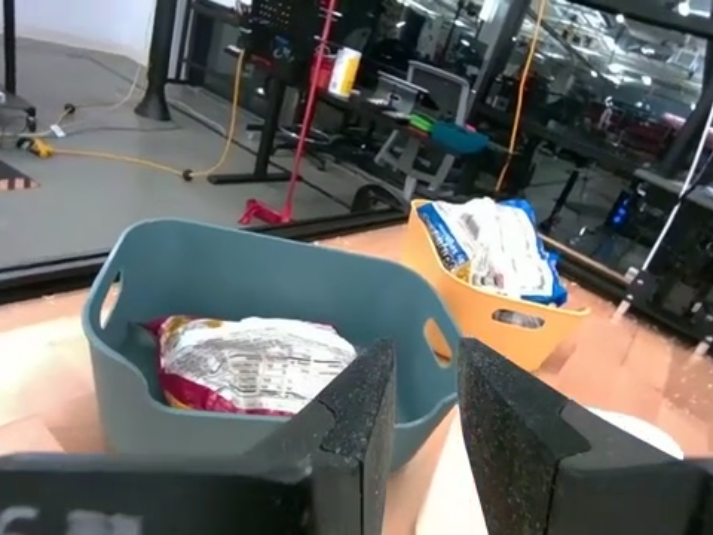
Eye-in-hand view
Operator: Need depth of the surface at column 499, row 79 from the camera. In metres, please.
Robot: 3.18 m
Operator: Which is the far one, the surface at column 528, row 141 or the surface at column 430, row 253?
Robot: The surface at column 528, row 141
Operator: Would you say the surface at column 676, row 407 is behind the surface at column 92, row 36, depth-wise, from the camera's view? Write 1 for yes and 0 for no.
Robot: 0
